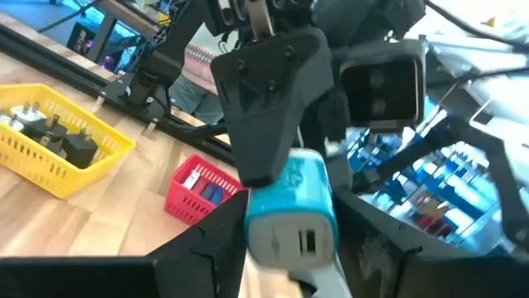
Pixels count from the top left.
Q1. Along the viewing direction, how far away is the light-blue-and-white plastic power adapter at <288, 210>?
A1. Roughly 0.079 m.

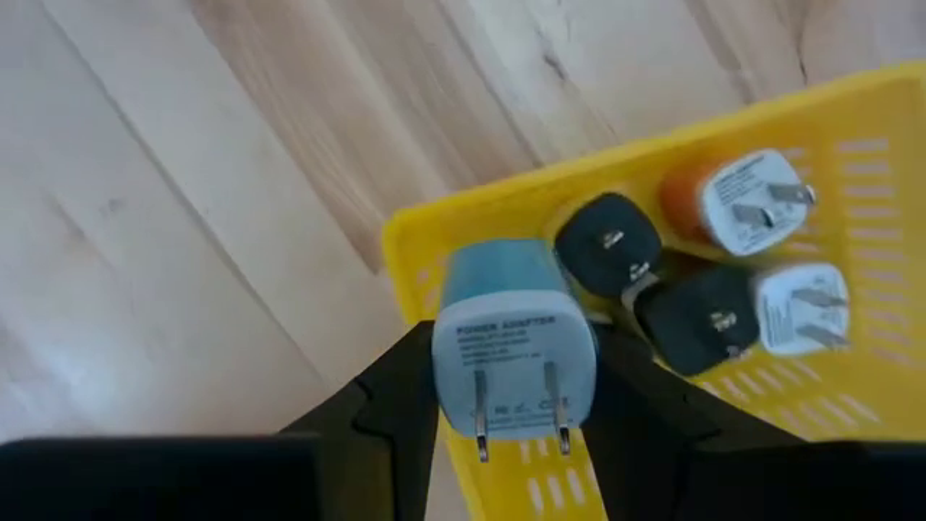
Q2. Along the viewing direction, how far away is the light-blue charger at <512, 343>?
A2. Roughly 0.085 m.

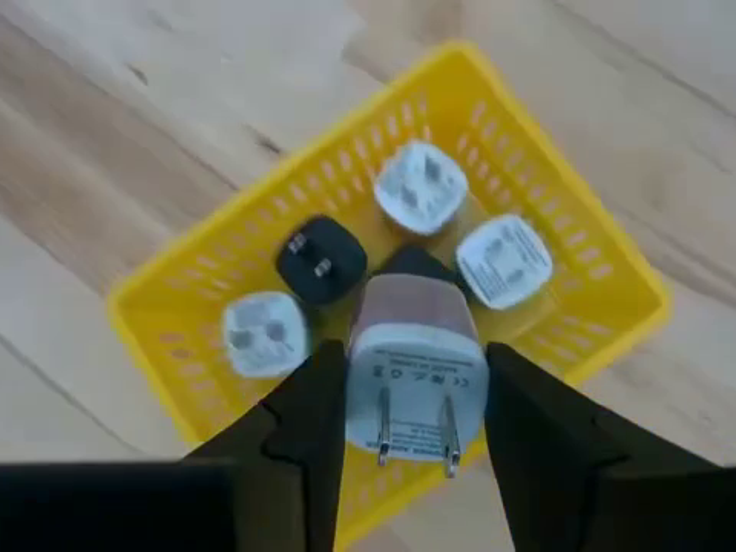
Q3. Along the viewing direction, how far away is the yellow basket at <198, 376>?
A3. Roughly 0.177 m.

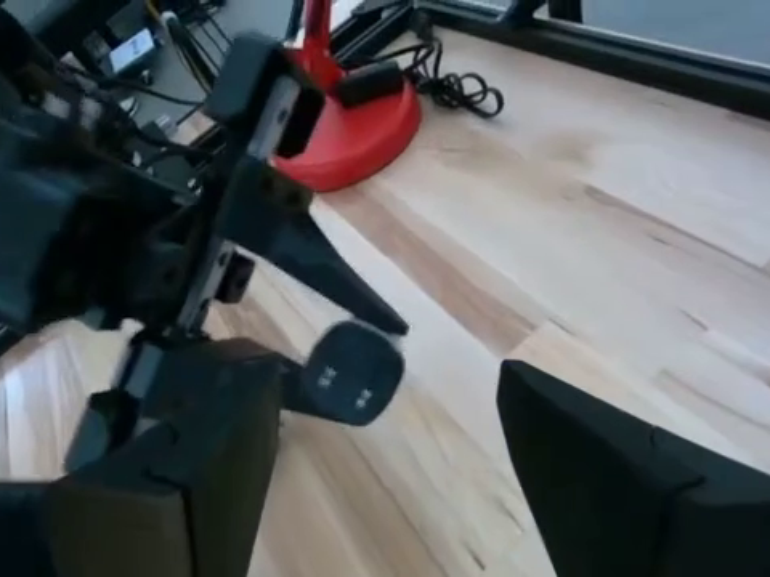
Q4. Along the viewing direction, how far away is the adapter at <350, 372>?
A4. Roughly 0.170 m.

